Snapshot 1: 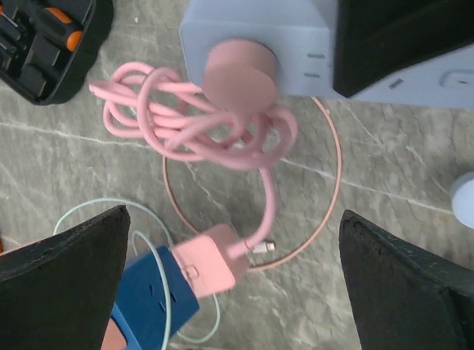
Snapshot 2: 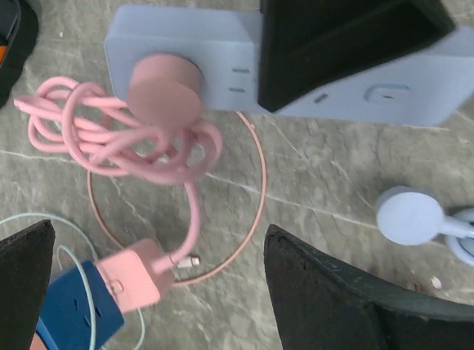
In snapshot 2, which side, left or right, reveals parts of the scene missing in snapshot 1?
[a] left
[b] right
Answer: [b] right
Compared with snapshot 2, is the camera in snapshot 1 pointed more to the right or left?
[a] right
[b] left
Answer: [b] left
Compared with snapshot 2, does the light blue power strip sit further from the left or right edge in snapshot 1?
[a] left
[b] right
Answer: [a] left
